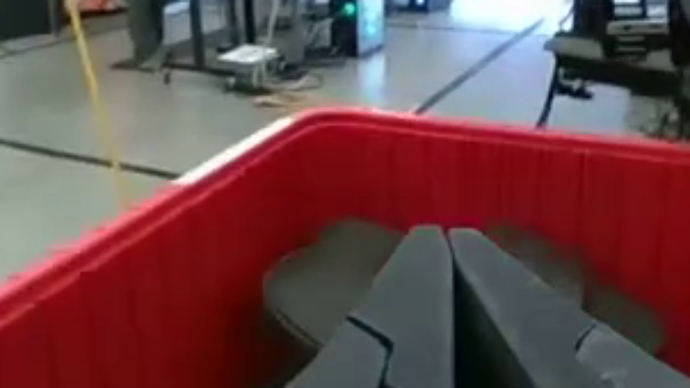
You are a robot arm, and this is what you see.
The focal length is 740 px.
What distance separates the spot at 396,302 from the camera?
(1) 8.1 centimetres (2) 17.3 centimetres
1
In this picture, how far from the camera is the spot at 7,213?
(1) 302.5 centimetres (2) 521.8 centimetres
1
I'm checking: the spot at 636,373 further than 8 centimetres from the camera?
(1) No (2) Yes
1
